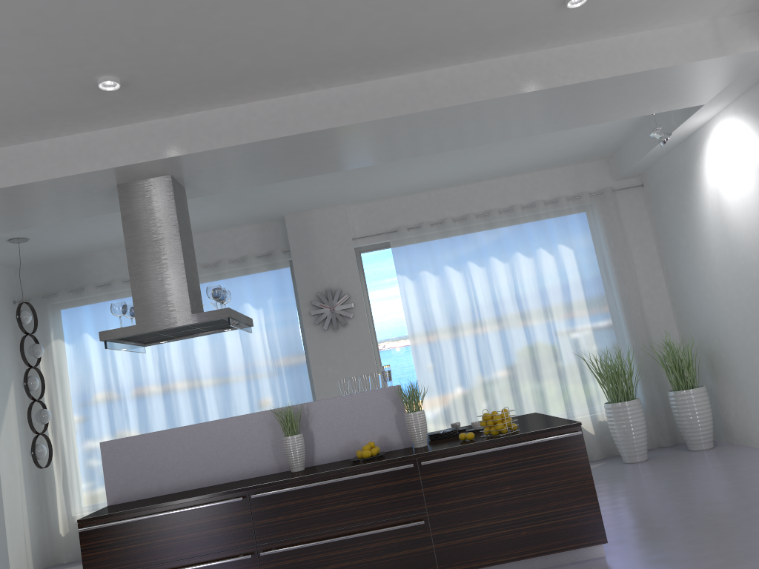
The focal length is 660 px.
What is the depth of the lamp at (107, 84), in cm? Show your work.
Endpoints: (97, 83), (120, 83)
True size ≈ 14.2 cm
Size in pixels = 120 - 97 = 23 px
Distance from the camera = focal length * true size / size in pixels = 660 * 14.2 / 23 = 407.5 cm
